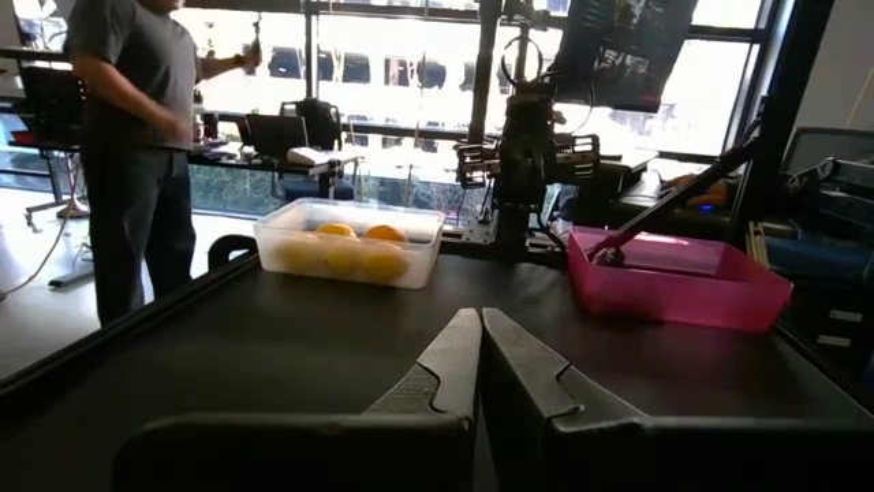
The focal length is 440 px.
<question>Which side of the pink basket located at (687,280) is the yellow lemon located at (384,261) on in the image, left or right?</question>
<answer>left</answer>
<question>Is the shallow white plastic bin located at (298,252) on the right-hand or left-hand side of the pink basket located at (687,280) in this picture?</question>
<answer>left</answer>
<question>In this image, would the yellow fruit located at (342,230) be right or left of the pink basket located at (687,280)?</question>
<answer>left</answer>
